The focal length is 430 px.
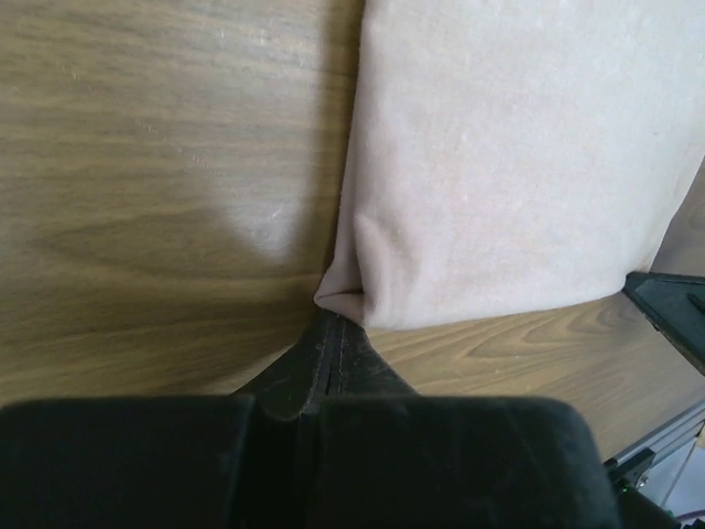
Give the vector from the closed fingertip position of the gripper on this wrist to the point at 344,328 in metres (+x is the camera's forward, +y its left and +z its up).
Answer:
(-0.029, -0.003, 0.000)

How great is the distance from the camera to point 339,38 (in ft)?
0.377

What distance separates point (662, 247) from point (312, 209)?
28.0 cm

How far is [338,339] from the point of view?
11.2 cm

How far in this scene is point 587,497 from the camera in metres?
0.030

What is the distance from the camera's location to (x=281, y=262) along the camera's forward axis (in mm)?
131

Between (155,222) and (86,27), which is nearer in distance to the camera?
(86,27)

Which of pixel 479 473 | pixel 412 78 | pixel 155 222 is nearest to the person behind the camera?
pixel 479 473

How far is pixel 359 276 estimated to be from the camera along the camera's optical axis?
0.144 metres

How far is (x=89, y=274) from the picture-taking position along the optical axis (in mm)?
103

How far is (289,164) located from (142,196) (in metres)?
0.039

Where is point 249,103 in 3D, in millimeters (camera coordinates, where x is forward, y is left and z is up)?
(108, 27, 42)

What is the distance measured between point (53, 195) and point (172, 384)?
0.061m

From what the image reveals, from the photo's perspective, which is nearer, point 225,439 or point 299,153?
point 225,439

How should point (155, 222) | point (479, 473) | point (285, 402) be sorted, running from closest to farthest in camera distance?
1. point (479, 473)
2. point (285, 402)
3. point (155, 222)

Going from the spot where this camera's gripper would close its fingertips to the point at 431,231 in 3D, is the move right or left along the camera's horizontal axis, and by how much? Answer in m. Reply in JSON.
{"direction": "right", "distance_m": 0.032}

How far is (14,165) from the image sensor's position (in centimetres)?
8.7

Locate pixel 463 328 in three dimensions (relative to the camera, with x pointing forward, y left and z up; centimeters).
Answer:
(19.8, -4.9, -2.7)

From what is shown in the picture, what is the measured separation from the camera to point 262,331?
5.39 inches

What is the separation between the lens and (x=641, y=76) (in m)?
0.190

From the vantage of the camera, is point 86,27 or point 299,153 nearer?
point 86,27

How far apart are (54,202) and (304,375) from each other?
0.067 m

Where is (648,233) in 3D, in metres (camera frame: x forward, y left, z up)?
(0.255, -0.175, 0.022)

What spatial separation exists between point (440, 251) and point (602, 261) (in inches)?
5.02

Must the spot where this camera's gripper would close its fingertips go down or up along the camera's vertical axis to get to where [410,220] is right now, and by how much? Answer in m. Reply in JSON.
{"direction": "up", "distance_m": 0.033}

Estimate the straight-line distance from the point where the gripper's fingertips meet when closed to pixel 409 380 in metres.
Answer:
0.060
